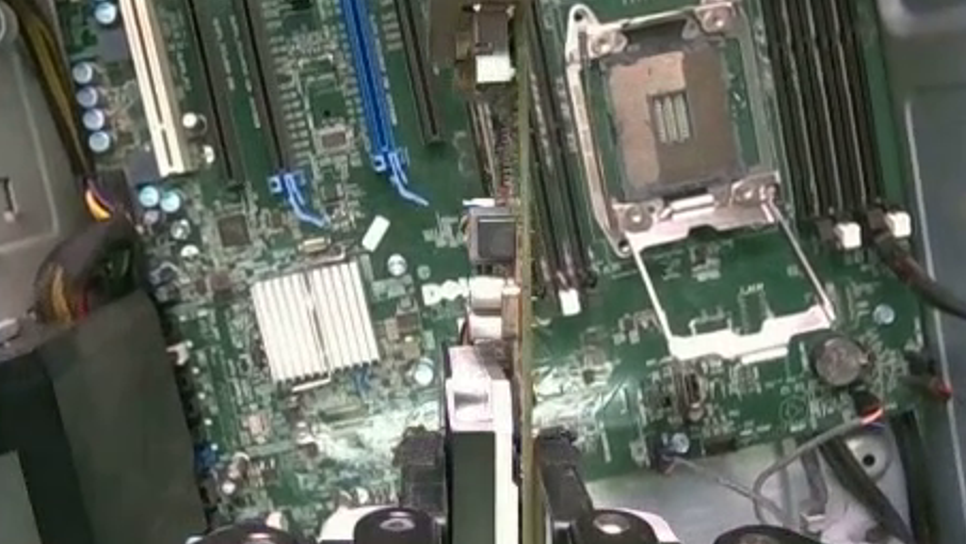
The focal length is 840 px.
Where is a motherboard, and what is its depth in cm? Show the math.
Position in the image: (310, 165)
Opposite edges: (131, 198), (879, 44)
Size in pixels = √((879 - 131)² + (198 - 44)²) = 764 px
Actual size ≈ 30.9 cm
Depth = focal length · actual size / size in pixels = 840 · 30.9 / 764 = 34.0 cm
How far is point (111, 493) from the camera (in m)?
0.249
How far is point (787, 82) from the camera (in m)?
0.340
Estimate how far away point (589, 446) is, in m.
0.354
